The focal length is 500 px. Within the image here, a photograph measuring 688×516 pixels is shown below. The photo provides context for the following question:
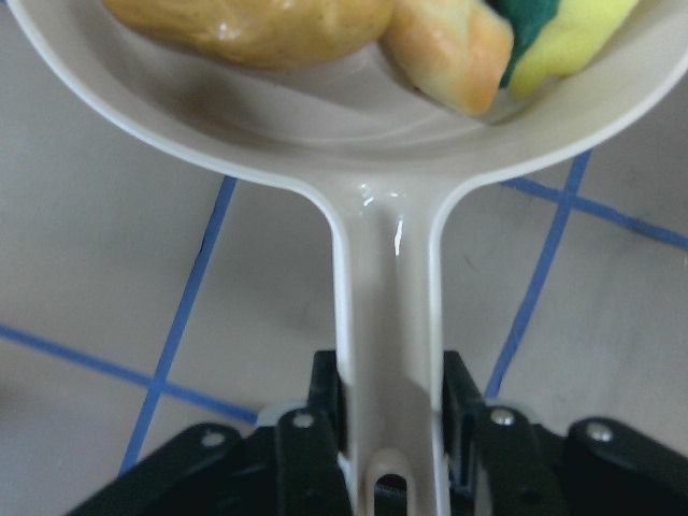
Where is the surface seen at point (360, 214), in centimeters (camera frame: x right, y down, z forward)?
(0.2, -1.2, 14.0)

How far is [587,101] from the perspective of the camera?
0.525 ft

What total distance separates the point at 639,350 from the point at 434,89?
279 mm

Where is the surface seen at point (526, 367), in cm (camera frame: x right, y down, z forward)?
(12.2, 7.8, 35.5)

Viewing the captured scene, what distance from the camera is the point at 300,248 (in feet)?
1.14

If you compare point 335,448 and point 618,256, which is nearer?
point 335,448

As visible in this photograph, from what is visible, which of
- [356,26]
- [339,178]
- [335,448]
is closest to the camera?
[335,448]

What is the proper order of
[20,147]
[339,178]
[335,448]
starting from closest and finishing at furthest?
[335,448], [339,178], [20,147]

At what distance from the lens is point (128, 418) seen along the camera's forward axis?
0.35 m

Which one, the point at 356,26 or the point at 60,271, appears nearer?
the point at 356,26

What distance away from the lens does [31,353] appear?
346mm

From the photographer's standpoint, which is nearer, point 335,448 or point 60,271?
point 335,448

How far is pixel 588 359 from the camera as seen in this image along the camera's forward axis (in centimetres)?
35.6

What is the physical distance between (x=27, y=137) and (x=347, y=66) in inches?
10.62

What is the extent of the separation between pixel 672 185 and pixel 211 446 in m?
0.37

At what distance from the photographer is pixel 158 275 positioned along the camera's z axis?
0.35m

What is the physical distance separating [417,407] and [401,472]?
0.057 feet

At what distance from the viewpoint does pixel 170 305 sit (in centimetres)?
34.8

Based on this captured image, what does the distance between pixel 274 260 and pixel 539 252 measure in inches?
7.25

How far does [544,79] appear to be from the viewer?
7.04 inches

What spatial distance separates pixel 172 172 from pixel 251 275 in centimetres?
8.8

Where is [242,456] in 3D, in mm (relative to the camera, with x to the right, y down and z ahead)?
(-22, 40, 101)

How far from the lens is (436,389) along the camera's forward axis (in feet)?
0.45
